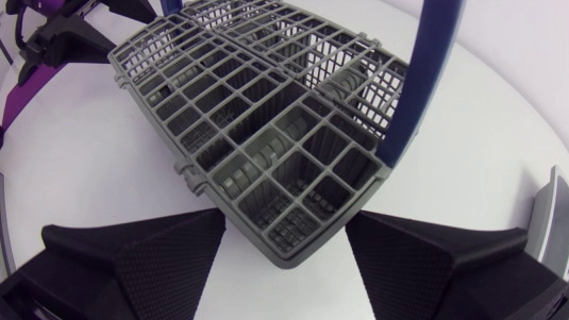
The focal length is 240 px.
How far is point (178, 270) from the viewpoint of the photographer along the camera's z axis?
6.6cm

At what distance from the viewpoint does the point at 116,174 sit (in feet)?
0.753

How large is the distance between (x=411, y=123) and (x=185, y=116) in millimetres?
109

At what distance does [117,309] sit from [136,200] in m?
0.215

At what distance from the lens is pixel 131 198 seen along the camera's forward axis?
218 mm

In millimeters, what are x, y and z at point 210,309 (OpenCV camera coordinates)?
(-64, 129, 171)

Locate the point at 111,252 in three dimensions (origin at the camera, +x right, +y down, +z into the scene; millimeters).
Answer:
(-38, 21, 40)

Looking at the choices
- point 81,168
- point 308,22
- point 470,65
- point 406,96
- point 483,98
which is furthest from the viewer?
point 470,65

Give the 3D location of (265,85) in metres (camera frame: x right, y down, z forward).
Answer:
(-0.011, -0.041, 0.130)

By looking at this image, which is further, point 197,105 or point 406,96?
point 197,105

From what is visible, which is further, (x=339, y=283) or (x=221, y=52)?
(x=339, y=283)

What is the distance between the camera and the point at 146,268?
0.165 feet

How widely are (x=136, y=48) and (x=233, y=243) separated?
0.185m

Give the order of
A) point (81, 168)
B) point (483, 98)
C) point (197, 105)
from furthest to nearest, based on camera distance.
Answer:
point (483, 98) → point (81, 168) → point (197, 105)

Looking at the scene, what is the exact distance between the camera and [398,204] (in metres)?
0.218

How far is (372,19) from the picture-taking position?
0.393 metres

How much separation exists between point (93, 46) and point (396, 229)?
24.9 centimetres

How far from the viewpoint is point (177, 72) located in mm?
127

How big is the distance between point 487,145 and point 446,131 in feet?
0.265

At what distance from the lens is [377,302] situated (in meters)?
0.077

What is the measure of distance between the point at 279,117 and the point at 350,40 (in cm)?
8.7

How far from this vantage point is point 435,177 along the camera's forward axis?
0.763 feet

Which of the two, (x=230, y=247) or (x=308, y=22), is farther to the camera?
(x=230, y=247)
